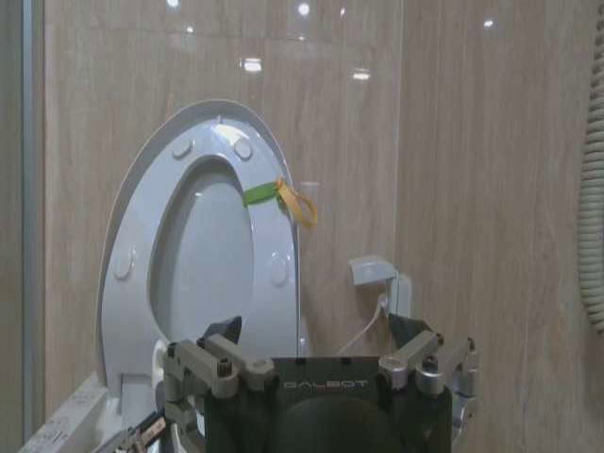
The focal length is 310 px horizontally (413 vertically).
Q: What's the 3D distance the spot at (425, 311) to the spot at (163, 154)? Roughly is fine.
A: Approximately 66 centimeters.
Q: The spot at (390, 142) from the spot at (354, 338), distance? Roughly is fine.
A: The distance is about 48 centimeters.
Q: Taking depth into account, what's the distance between the spot at (352, 33) and the spot at (564, 429)? Roughly is fine.
A: I'd say 88 centimeters.
Q: Is the gap between the camera and the spot at (425, 311) smaller than 40 centimeters?
A: no
Q: What depth does the camera see the spot at (163, 154) at? Roughly is fine.
A: That's 66 centimeters.
